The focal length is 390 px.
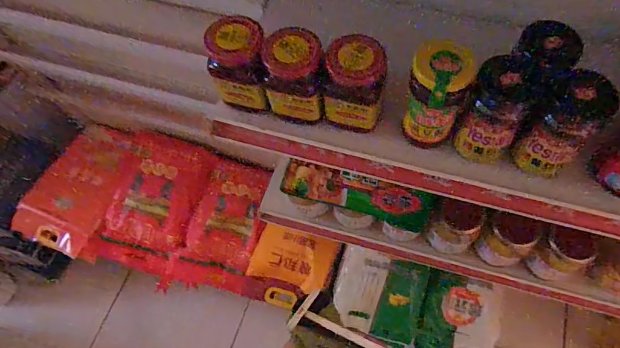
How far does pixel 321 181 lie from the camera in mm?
702

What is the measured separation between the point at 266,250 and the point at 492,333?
729 mm

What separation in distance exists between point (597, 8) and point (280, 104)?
0.423m

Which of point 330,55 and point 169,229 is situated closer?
point 330,55

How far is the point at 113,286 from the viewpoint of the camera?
158.3 cm

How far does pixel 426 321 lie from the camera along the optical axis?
1106mm

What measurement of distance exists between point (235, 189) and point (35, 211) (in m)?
0.701

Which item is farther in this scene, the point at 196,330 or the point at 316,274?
the point at 196,330

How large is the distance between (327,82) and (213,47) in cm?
14.3

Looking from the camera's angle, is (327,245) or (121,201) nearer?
(327,245)

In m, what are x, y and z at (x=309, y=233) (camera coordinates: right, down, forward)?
(0.001, 0.187, 1.212)

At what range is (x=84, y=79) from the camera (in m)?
1.291

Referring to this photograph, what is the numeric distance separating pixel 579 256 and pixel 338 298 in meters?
0.690

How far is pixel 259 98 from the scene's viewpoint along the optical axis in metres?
0.523

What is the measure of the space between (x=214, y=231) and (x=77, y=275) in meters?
0.642

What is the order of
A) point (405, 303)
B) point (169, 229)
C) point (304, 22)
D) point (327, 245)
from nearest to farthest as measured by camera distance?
point (304, 22)
point (405, 303)
point (327, 245)
point (169, 229)

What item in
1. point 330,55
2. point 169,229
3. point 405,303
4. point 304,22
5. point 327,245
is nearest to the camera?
point 330,55

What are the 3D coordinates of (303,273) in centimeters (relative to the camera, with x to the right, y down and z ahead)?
(-1.8, 31.3, 120.3)

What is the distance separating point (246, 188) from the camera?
134.7 centimetres

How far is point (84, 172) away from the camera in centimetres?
141.7

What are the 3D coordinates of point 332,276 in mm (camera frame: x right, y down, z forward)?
(76, 334, 1235)

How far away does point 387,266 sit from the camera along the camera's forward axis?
109.7cm

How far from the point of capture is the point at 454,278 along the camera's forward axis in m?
1.106
